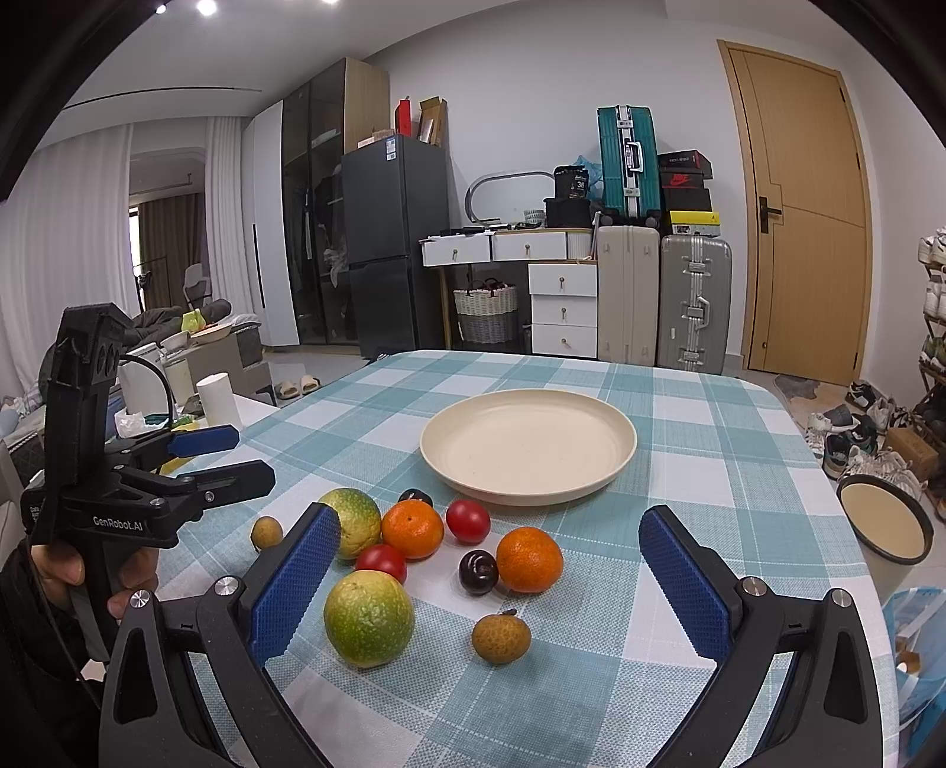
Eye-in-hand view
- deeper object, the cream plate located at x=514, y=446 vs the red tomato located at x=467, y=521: cream plate
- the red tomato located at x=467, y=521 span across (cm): 3.4
